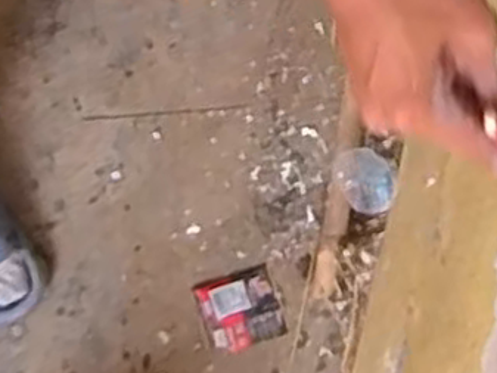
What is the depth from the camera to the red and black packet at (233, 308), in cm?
121.0
